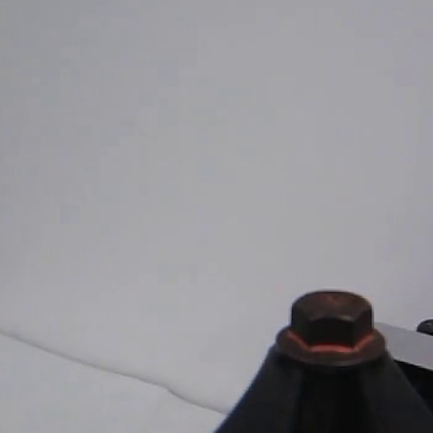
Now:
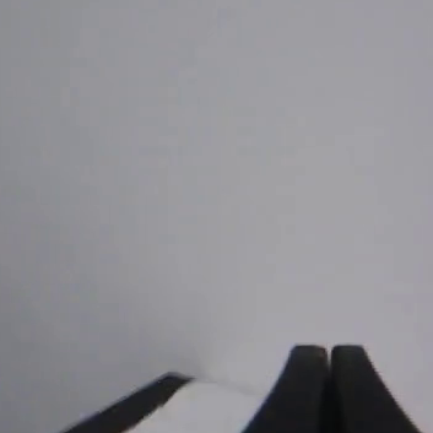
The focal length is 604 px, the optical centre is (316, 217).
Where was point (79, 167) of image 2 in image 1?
out of view
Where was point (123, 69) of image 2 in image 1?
out of view
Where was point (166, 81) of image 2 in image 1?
out of view
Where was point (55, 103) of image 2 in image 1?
out of view
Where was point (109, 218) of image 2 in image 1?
out of view
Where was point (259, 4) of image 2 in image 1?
out of view
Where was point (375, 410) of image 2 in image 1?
on the gripper
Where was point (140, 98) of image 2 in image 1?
out of view
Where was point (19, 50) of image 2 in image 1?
out of view
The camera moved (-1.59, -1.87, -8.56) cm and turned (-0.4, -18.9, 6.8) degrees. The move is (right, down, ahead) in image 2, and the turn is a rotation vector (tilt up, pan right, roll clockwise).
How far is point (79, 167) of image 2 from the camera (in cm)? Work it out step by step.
In image 1: out of view, so can't triangulate
Depth by eye ≈ 69.2 cm
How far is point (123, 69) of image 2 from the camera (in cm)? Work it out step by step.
In image 1: out of view, so can't triangulate
Depth by eye ≈ 66.2 cm
